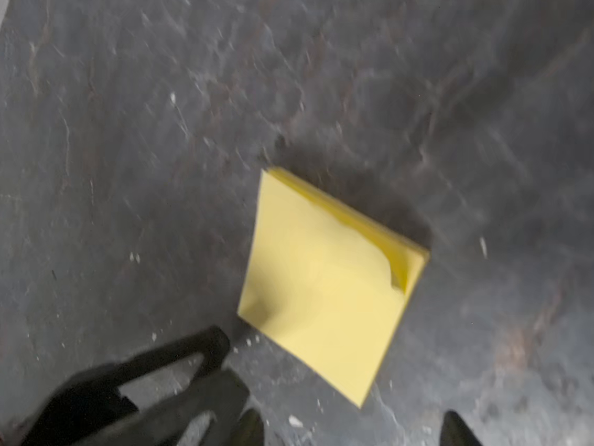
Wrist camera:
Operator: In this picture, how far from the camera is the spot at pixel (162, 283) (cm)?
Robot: 25.7 centimeters
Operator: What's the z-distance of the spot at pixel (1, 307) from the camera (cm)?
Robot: 48.3 centimeters
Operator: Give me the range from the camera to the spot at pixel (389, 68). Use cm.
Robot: 13.4 centimeters
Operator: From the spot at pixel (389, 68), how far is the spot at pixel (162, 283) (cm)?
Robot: 19.9 centimeters
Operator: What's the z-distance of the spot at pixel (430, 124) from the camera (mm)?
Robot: 127 millimeters
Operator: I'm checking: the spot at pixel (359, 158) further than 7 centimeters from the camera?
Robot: Yes
